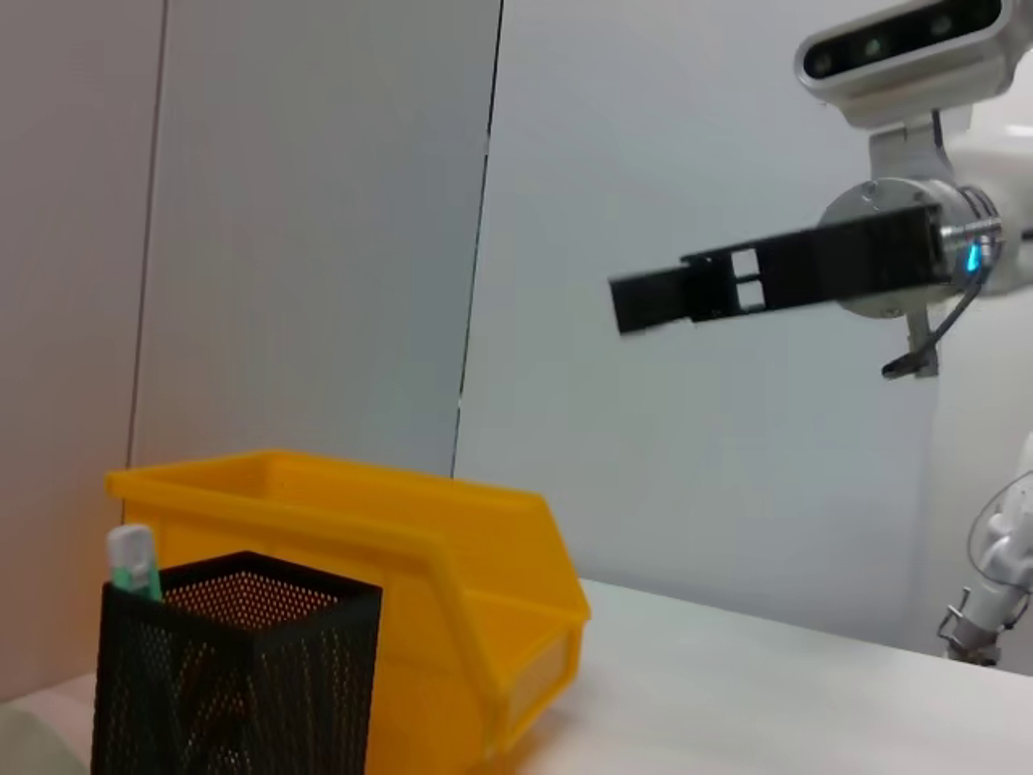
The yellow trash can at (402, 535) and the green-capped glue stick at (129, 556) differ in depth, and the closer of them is the green-capped glue stick.
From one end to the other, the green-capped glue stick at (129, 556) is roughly 25 millimetres.
